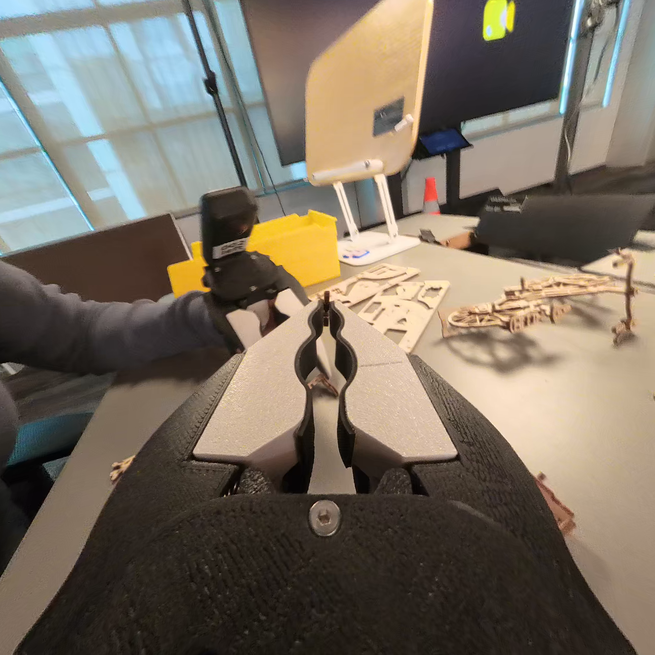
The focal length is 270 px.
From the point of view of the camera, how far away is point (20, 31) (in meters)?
1.850

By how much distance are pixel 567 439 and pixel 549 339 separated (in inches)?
4.37

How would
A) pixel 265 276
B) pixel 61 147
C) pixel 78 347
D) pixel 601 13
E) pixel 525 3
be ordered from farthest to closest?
pixel 61 147 > pixel 525 3 > pixel 601 13 > pixel 78 347 > pixel 265 276

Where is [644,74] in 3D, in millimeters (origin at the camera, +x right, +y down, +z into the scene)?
(3672, -2922, 3179)

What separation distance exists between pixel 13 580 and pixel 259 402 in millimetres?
246

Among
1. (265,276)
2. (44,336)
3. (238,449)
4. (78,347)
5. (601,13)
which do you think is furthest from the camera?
(601,13)

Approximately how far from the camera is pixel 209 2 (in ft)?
6.725

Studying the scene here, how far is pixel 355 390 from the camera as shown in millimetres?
82

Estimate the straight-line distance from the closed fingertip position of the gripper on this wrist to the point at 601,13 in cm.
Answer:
69.5

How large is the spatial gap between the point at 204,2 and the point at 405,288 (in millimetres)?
3060

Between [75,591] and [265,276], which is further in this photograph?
[265,276]

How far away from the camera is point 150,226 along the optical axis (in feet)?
7.853

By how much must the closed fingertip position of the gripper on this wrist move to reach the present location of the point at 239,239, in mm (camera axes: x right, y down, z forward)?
(-83, -70, 107)

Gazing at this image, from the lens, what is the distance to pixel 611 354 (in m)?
0.222

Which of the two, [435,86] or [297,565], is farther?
[435,86]

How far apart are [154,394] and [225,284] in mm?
162

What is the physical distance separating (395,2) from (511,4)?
1.601 m

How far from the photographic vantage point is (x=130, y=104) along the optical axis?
2151mm

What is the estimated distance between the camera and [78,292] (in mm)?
2358

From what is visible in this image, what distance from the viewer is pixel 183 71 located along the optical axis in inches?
85.11

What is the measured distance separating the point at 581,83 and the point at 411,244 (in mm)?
382

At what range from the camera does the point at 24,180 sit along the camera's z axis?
2.152 m

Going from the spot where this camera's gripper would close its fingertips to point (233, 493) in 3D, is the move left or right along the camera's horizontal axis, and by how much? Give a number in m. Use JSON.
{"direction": "left", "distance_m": 0.020}

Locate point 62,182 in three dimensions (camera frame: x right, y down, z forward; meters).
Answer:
(-2.146, -1.172, 2.223)

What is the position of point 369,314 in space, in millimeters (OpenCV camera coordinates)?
(55, -18, 363)

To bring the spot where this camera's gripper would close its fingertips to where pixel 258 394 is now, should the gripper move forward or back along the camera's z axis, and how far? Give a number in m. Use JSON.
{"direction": "back", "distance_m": 0.073}

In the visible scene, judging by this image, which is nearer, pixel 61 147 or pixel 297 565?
pixel 297 565
